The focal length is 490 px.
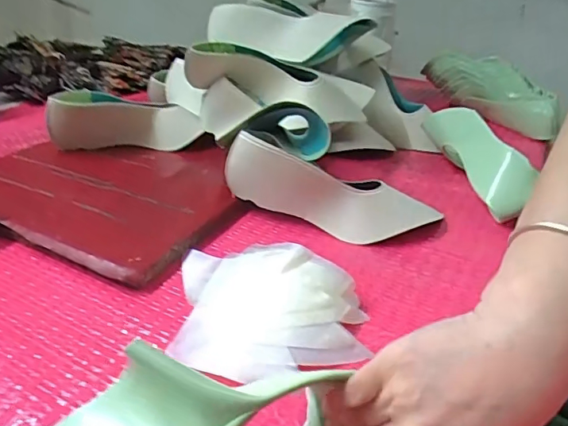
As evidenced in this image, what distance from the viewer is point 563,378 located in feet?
0.698

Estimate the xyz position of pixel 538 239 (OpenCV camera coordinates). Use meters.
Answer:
(0.125, 0.013, 0.242)

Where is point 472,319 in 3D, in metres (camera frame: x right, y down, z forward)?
(0.088, 0.050, 0.230)

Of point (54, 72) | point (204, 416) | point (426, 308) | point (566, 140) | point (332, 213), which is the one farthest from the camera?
point (54, 72)

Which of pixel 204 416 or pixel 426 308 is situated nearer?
pixel 204 416

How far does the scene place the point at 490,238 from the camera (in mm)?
566

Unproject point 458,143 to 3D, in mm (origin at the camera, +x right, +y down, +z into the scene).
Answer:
(252, -100, 708)

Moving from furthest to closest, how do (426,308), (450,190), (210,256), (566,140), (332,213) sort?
(450,190), (332,213), (210,256), (426,308), (566,140)

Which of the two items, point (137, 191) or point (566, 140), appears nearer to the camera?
point (566, 140)

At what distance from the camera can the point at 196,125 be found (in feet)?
2.304

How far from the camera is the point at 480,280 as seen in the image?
0.490m

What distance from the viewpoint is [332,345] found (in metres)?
0.378

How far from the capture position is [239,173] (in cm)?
55.8

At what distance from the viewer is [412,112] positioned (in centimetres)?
83.2

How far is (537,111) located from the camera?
2.851 ft

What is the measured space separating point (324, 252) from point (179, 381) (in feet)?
1.114

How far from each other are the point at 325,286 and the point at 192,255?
0.151 metres

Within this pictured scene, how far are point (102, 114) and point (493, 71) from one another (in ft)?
2.384

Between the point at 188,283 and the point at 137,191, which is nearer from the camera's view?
the point at 188,283

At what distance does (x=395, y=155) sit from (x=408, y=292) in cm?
35.9

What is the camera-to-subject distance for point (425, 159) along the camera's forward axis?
2.618ft

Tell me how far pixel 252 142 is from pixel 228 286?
0.574 ft

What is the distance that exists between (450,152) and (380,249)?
27.6 centimetres
